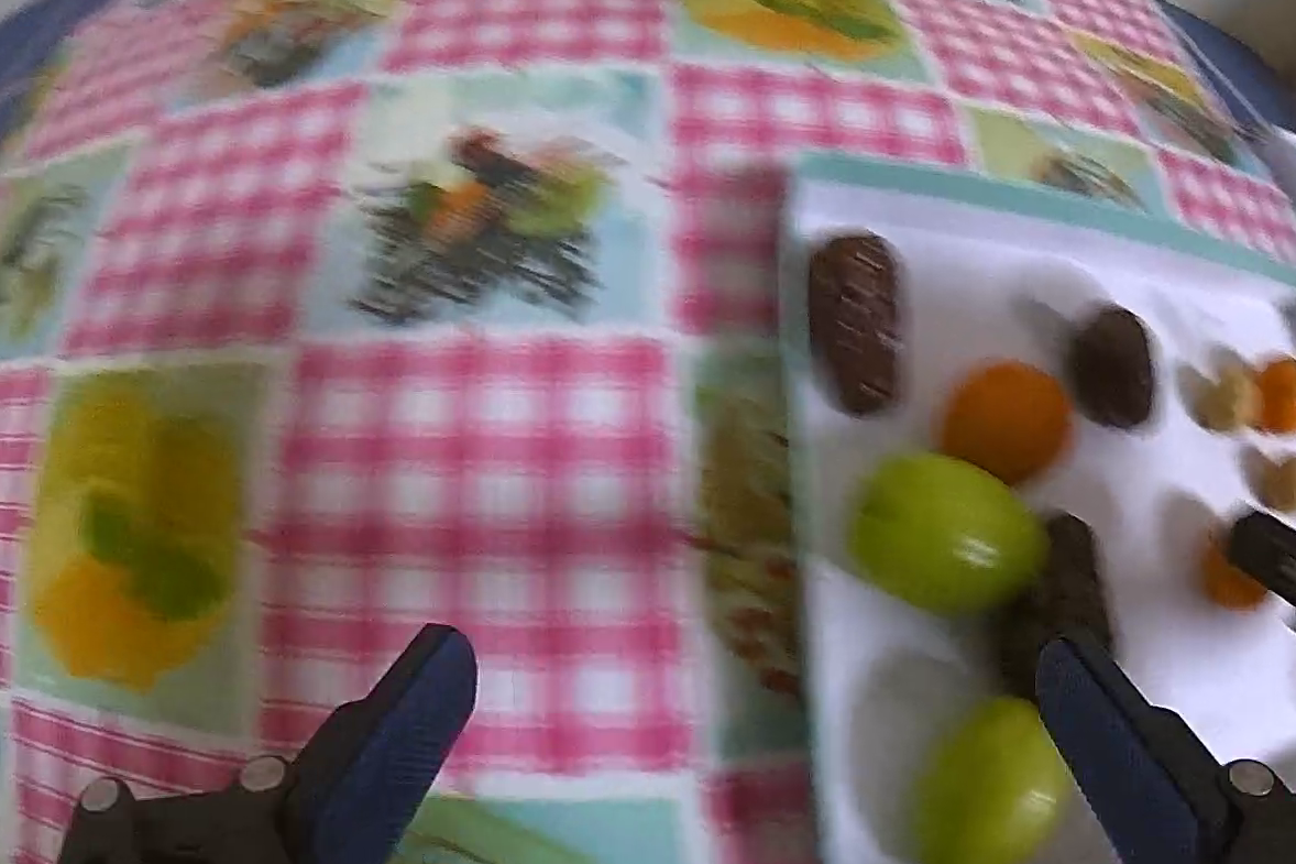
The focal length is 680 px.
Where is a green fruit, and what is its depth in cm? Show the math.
Position in the image: (944, 538)
Edge pixels: (915, 606), (979, 469)
Apparent size = sqrt((979 - 915)^2 + (606 - 469)^2) = 151 px
Physical size: about 3.8 cm
Distance from the camera = focal length * physical size / apparent size = 680 * 3.8 / 151 = 17.1 cm
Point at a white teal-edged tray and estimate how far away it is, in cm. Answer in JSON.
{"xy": [999, 264], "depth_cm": 23.9}
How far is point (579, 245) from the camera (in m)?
0.213
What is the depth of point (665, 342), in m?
0.205
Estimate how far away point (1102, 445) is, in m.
0.218
